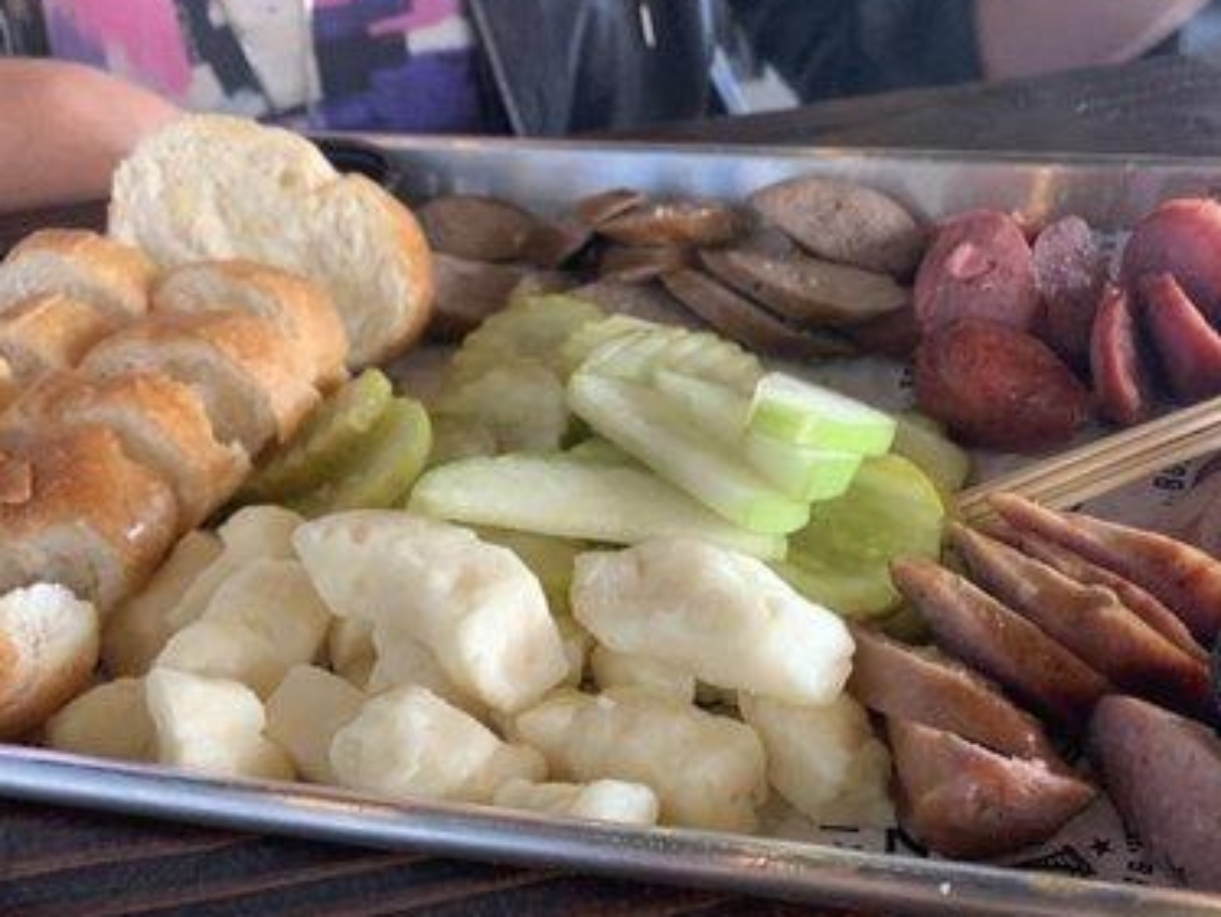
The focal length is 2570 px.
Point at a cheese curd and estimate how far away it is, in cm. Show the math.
Pixel: (713, 618)
Edge pixels: (576, 572), (850, 667)
Apparent size = sqrt((850 - 576)^2 + (667 - 572)^2) = 290 px
Real size: about 5.1 cm
Depth = focal length * real size / apparent size = 2570 * 5.1 / 290 = 45.2 cm
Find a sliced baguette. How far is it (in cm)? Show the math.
Pixel: (279, 223)
Edge pixels: (132, 155), (432, 295)
Apparent size = sqrt((432 - 132)^2 + (295 - 155)^2) = 331 px
Real size: about 7.6 cm
Depth = focal length * real size / apparent size = 2570 * 7.6 / 331 = 59.0 cm
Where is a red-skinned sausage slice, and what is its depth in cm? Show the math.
Pixel: (997, 386)
Edge pixels: (919, 357), (1088, 419)
Apparent size = sqrt((1088 - 919)^2 + (419 - 357)^2) = 180 px
Real size: about 3.8 cm
Depth = focal length * real size / apparent size = 2570 * 3.8 / 180 = 54.3 cm
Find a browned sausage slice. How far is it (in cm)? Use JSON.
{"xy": [1216, 814], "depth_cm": 42.2}
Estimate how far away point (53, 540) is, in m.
0.491
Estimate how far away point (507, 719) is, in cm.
45.9
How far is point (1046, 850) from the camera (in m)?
0.445
